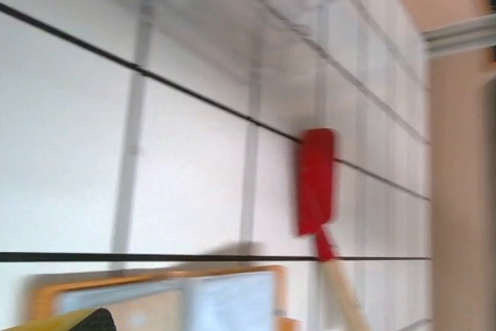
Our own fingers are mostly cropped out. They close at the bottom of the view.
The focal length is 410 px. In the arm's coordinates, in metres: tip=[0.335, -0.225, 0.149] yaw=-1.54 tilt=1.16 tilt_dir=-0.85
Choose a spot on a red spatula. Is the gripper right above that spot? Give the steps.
Red spatula: pixel (316, 146)
Where the gripper would land: (6, 294)
Offset right in the image: about 0.219 m
Offset up in the image: about 0.103 m
Image right, in the arm's axes = (cos(yaw), sin(yaw)) = (cos(-1.54), sin(-1.54)) = (0.031, -1.000)
Image up, in the arm's axes = (-sin(yaw), cos(yaw)) = (1.000, 0.031)
Move = offset right * image right + offset up * image up = 0.219 * (0.031, -1.000) + 0.103 * (1.000, 0.031) = (0.110, -0.216) m
Goal = tip + move = (0.335, -0.225) + (0.110, -0.216) = (0.445, -0.441) m
Distance to move = sqrt(0.110^2 + (-0.216)^2) = 0.242 m
Lined up (within 0.02 m)? 0.242 >= 0.02, so no
